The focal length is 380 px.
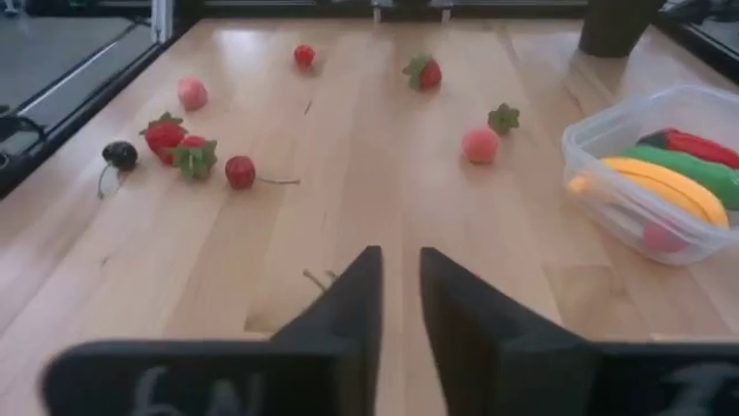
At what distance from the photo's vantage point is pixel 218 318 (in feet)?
0.74

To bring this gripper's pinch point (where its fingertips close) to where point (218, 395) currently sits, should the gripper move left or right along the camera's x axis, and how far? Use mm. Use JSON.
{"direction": "left", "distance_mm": 25}

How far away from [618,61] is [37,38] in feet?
2.76

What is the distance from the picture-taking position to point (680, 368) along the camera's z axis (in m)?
0.03

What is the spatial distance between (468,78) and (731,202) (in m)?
0.28

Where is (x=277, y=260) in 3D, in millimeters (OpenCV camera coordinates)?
(-62, 36, 256)

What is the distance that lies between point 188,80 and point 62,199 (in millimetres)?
175

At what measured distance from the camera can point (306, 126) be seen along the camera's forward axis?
1.240ft

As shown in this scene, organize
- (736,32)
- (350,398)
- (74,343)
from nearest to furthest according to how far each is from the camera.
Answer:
(350,398) → (74,343) → (736,32)

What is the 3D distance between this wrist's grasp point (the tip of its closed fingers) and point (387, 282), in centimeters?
13.5

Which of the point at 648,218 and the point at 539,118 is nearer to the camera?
the point at 648,218

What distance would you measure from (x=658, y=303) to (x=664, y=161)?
115mm

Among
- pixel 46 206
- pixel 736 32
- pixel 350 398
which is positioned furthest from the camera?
pixel 736 32

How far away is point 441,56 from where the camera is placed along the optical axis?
0.49 metres

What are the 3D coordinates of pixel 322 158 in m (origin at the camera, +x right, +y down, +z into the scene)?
(-0.040, -0.044, 0.337)

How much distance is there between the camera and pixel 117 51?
20.69 inches

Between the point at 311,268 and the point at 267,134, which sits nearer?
the point at 311,268

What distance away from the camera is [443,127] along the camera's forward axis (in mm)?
371

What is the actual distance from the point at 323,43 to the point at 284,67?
0.295 ft

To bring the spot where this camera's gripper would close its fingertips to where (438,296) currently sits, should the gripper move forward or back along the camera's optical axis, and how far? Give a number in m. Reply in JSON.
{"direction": "back", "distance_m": 0.025}

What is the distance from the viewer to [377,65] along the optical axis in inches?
18.82

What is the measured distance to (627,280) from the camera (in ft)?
0.78

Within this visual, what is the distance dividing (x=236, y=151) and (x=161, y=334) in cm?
18.3

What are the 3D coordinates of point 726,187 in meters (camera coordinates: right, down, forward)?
(0.256, -0.014, 0.262)

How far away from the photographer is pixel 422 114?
0.39m

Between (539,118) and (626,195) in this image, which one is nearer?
(626,195)

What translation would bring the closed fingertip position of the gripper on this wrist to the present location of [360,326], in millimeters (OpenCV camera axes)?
(-12, 1, -48)
